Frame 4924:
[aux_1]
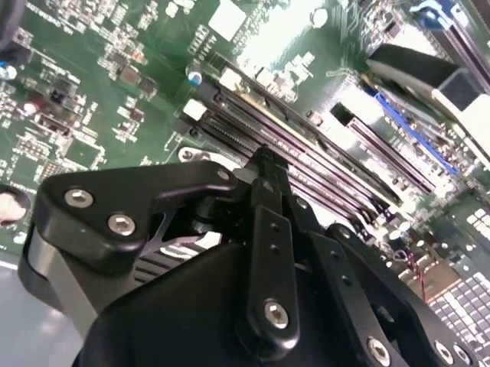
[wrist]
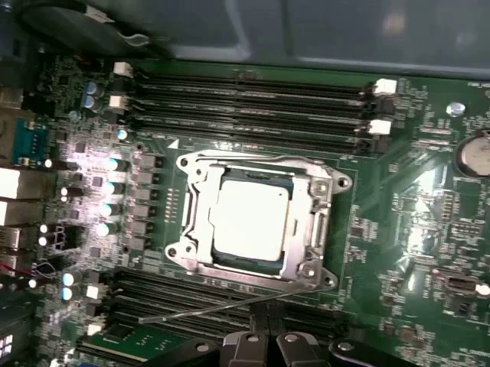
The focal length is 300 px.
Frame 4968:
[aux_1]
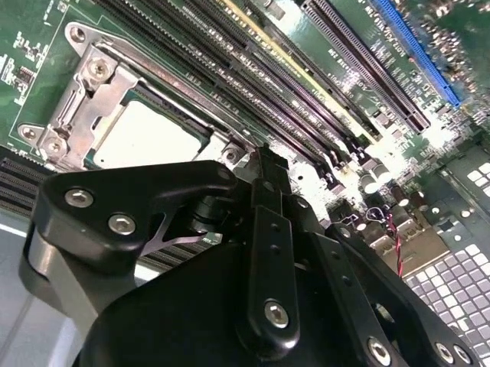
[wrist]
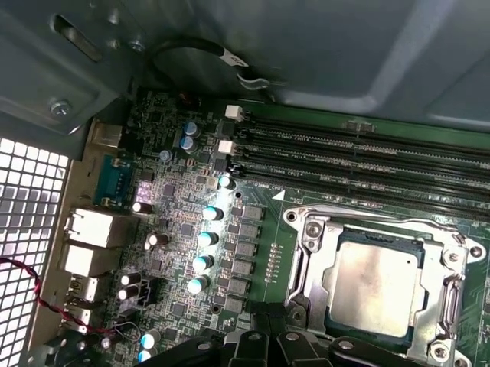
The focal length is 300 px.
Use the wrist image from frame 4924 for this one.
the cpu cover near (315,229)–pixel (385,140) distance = 5.9 centimetres
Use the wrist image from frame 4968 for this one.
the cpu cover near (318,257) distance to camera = 15.9 centimetres
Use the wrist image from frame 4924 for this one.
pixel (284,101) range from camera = 17.5 centimetres
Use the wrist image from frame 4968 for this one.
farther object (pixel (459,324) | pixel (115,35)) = pixel (459,324)
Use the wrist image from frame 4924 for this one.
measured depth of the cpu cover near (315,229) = 16.6 centimetres
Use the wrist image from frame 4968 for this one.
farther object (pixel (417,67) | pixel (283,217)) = pixel (283,217)
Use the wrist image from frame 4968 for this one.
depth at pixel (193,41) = 12.9 centimetres
